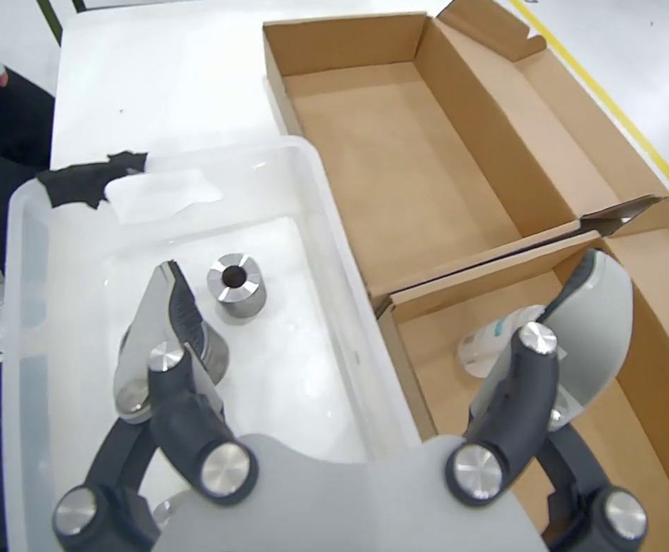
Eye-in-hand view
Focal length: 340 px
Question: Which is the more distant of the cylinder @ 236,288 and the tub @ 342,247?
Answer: The cylinder.

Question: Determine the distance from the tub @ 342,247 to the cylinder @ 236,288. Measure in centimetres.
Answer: Around 8.7 cm.

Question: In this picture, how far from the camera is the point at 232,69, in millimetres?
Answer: Close to 402 mm.

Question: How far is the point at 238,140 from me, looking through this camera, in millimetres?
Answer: I'd estimate 363 mm.

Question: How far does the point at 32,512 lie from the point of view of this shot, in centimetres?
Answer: Somewhere near 17.1 cm.

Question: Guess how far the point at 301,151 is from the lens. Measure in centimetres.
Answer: About 24.7 cm.

